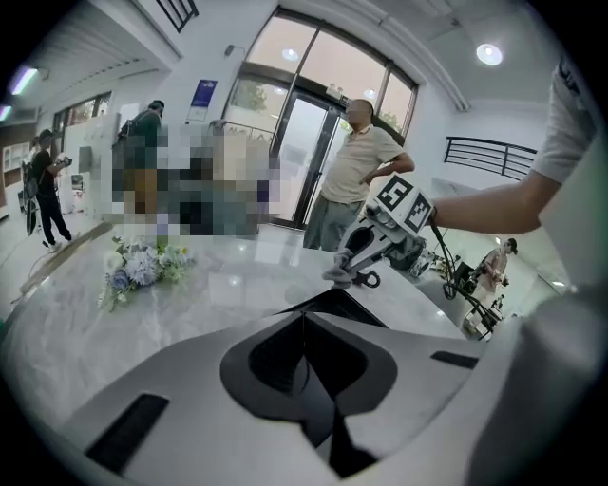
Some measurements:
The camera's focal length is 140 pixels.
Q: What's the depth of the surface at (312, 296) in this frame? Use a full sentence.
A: The camera sees the surface at (312, 296) at a depth of 32.9 cm.
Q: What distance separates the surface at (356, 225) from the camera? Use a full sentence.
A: The surface at (356, 225) is at a depth of 28.2 cm.
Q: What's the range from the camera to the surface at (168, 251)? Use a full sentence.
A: The distance between the lens and the surface at (168, 251) is 20.5 cm.
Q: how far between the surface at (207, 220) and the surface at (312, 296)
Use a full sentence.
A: Measured in 3D, the distance from the surface at (207, 220) to the surface at (312, 296) is 189.7 cm.
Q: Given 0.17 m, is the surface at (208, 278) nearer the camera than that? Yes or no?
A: no
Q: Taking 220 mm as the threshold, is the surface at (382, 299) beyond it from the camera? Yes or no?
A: yes
